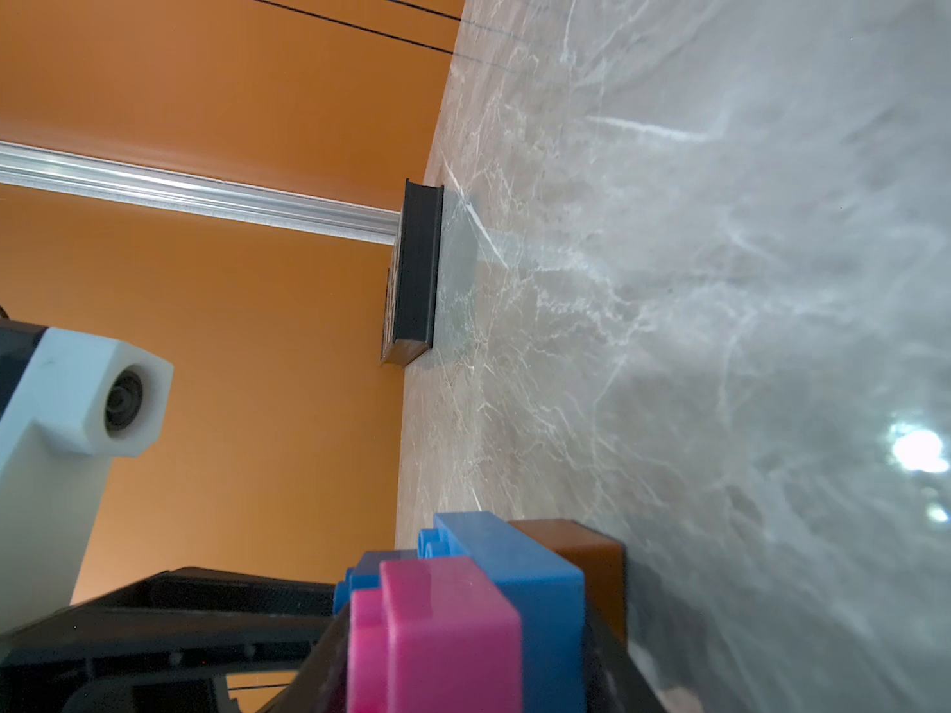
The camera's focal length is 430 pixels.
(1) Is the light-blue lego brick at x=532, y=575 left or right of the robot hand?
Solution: Right.
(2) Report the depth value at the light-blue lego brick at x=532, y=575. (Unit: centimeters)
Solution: 8.3 cm.
